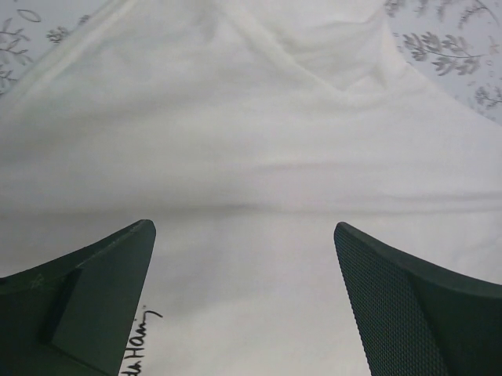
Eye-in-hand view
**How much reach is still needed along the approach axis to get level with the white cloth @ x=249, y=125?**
About 85 millimeters.

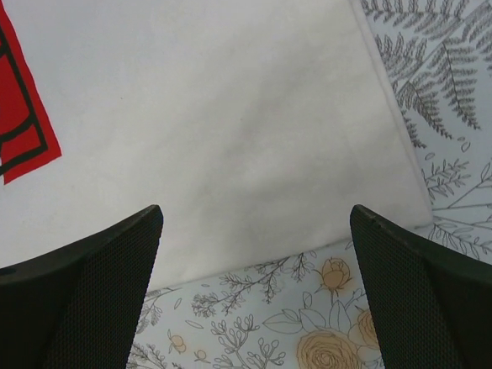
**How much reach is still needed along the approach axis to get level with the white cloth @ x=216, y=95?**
About 81 millimeters.

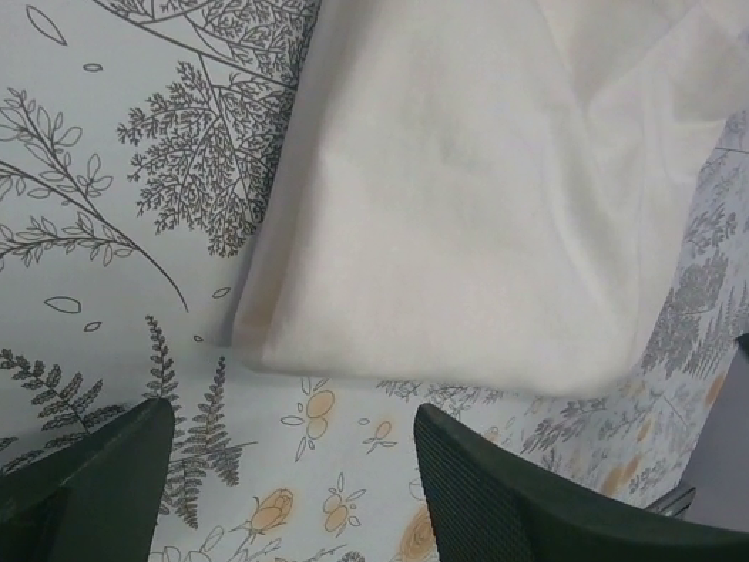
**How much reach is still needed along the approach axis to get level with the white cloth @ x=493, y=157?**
About 71 millimeters.

